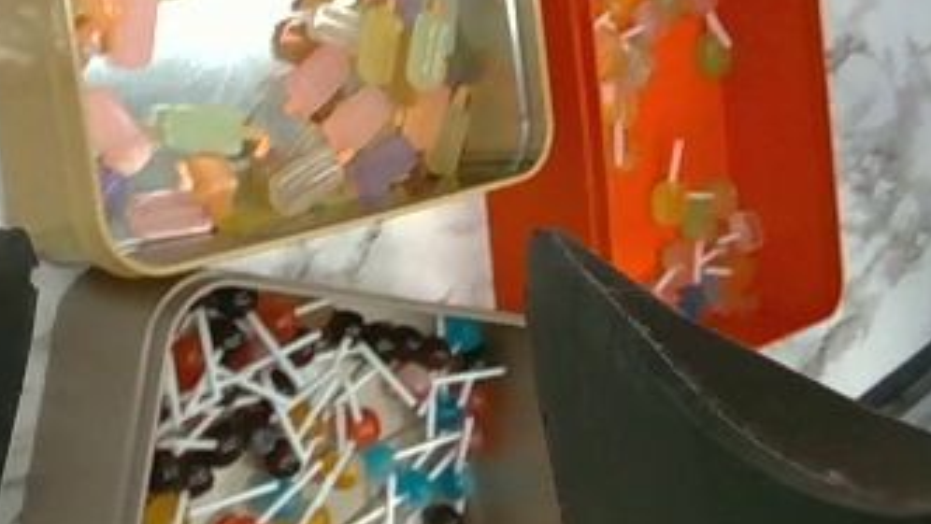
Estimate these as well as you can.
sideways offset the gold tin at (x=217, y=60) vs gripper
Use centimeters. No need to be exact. For the gold tin at (x=217, y=60): 3 centimeters left.
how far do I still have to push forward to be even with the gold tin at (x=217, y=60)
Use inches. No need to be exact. About 6 inches.
